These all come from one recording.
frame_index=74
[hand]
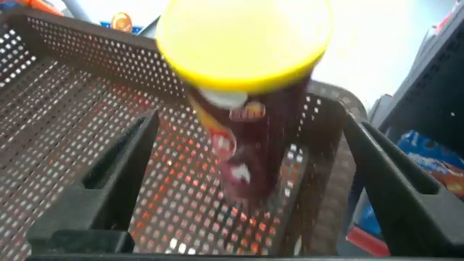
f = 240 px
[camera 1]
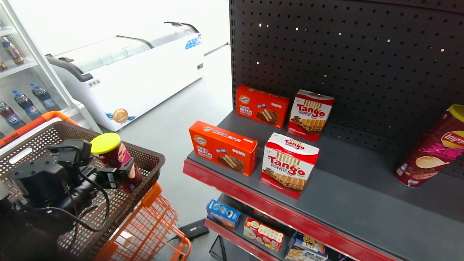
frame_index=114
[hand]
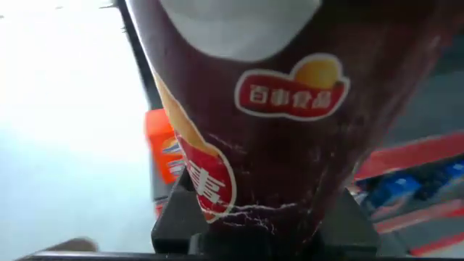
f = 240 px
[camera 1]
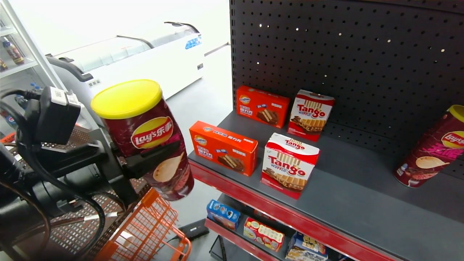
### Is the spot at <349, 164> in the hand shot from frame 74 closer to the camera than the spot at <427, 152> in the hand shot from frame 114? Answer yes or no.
yes

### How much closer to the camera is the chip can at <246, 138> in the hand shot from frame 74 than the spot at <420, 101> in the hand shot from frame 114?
36.9cm

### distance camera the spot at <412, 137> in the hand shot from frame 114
41.3cm

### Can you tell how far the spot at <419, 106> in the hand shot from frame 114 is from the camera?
48.1cm

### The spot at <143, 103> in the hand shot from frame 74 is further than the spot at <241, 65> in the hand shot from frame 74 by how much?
26.1cm

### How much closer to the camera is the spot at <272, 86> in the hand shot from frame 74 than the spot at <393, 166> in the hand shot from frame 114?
30.3cm

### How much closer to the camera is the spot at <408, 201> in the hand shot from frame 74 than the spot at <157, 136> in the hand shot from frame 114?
19.8cm

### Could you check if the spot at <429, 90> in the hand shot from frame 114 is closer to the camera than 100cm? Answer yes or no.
yes

